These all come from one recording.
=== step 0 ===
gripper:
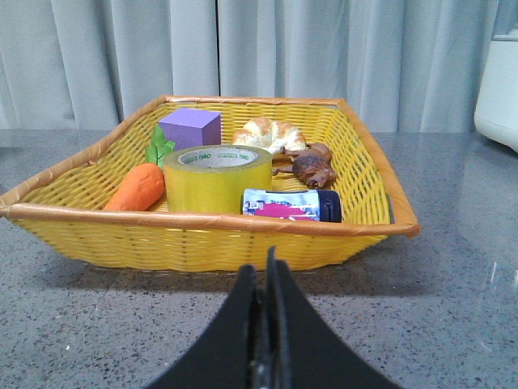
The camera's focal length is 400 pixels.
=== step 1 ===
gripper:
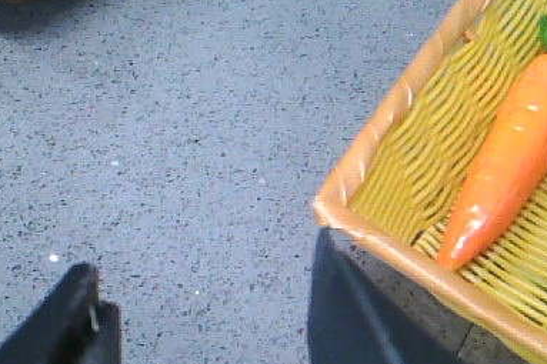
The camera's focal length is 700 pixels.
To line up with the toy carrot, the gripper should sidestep right.
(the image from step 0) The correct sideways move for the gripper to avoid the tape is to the right.
